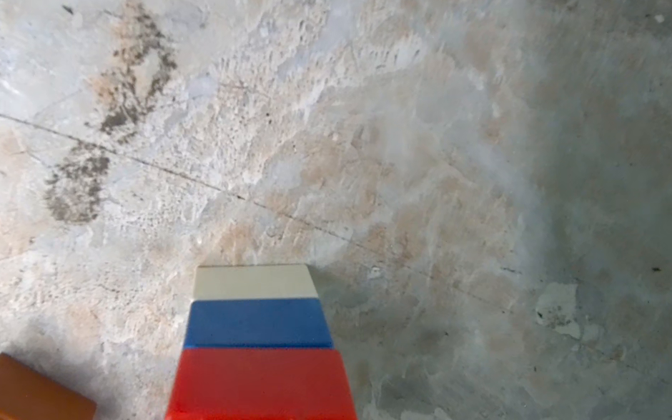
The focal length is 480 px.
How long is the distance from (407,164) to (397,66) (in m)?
0.02

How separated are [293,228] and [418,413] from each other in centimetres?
7.1

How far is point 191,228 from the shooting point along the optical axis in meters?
0.13

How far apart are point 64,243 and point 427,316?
0.347ft

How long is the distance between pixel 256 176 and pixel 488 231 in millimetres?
68

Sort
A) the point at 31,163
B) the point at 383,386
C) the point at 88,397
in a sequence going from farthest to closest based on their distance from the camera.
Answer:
the point at 383,386 → the point at 88,397 → the point at 31,163

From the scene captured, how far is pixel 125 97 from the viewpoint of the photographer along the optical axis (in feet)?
0.37

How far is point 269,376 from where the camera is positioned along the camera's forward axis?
8.7cm

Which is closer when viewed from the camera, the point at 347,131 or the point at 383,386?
the point at 347,131

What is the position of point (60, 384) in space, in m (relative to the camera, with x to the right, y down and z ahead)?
(-0.080, 0.047, 0.129)

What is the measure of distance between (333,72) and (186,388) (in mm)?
80

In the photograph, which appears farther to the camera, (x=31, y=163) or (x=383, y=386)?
(x=383, y=386)

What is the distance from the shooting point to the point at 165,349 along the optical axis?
13.4 centimetres

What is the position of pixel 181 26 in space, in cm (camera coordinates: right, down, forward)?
(-3.8, -4.2, 11.3)

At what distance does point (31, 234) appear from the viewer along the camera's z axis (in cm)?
11.7

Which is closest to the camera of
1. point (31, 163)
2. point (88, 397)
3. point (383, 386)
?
point (31, 163)

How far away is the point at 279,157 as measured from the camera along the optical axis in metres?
0.13

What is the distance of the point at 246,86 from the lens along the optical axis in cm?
12.0

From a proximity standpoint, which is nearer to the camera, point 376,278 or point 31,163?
point 31,163

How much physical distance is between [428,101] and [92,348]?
0.11 meters

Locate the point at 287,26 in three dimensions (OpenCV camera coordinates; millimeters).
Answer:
(-12, -43, 119)

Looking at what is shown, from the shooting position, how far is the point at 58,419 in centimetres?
11.9

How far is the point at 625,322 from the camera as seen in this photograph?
0.546 ft
